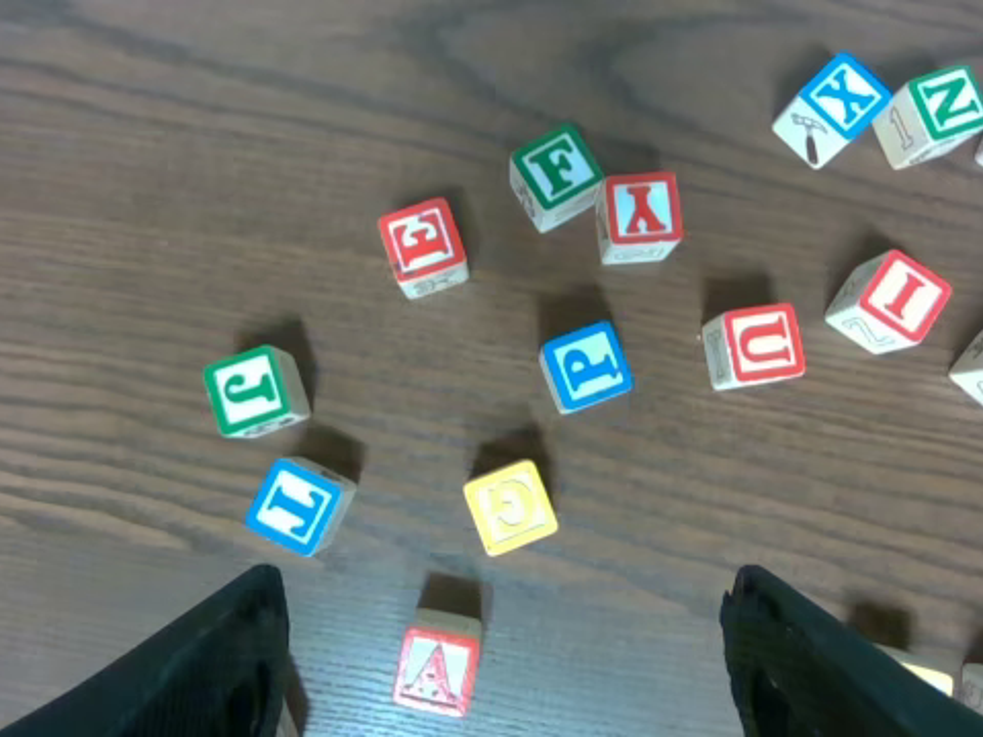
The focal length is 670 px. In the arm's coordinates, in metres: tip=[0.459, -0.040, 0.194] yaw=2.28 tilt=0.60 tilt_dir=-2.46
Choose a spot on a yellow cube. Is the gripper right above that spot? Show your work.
Yellow cube: pixel (506, 498)
Where the gripper would land: (488, 516)
Offset right in the picture ≈ 0.007 m
Offset up in the picture ≈ 0.008 m
Picture right, in the arm's axes = (cos(yaw), sin(yaw)) = (cos(2.28), sin(2.28)) = (-0.651, 0.759)
Picture up, in the arm's axes = (-sin(yaw), cos(yaw)) = (-0.759, -0.651)
Move = offset right × picture right + offset up × picture up = 0.007 × (-0.651, 0.759) + 0.008 × (-0.759, -0.651) = (-0.011, 0.000) m
New position = tip + move = (0.459, -0.040) + (-0.011, 0.000) = (0.448, -0.040) m
Length of the move = √((-0.011)² + 0.000²) = 0.011 m
Lined up (within 0.02 m)? 0.011 < 0.02, so yes
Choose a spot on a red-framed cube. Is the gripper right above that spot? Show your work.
Red-framed cube: pixel (420, 234)
Where the gripper would land: (488, 516)
Offset right in the picture ≈ -0.030 m
Offset up in the picture ≈ 0.114 m
Picture right, in the arm's axes = (cos(yaw), sin(yaw)) = (cos(2.28), sin(2.28)) = (-0.651, 0.759)
Picture up, in the arm's axes = (-sin(yaw), cos(yaw)) = (-0.759, -0.651)
Move = offset right × picture right + offset up × picture up = -0.030 × (-0.651, 0.759) + 0.114 × (-0.759, -0.651) = (-0.067, -0.097) m
New position = tip + move = (0.459, -0.040) + (-0.067, -0.097) = (0.392, -0.137) m
Length of the move = √((-0.067)² + (-0.097)²) = 0.118 m
Lined up (within 0.02 m)? 0.118 ≥ 0.02, so no
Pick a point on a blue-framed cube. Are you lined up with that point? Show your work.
Blue-framed cube: pixel (584, 361)
Where the gripper would land: (488, 516)
Offset right in the picture ≈ 0.038 m
Offset up in the picture ≈ 0.062 m
Picture right, in the arm's axes = (cos(yaw), sin(yaw)) = (cos(2.28), sin(2.28)) = (-0.651, 0.759)
Picture up, in the arm's axes = (-sin(yaw), cos(yaw)) = (-0.759, -0.651)
Move = offset right × picture right + offset up × picture up = 0.038 × (-0.651, 0.759) + 0.062 × (-0.759, -0.651) = (-0.072, -0.012) m
New position = tip + move = (0.459, -0.040) + (-0.072, -0.012) = (0.387, -0.052) m
Length of the move = √((-0.072)² + (-0.012)²) = 0.073 m
Lined up (within 0.02 m)? 0.073 ≥ 0.02, so no
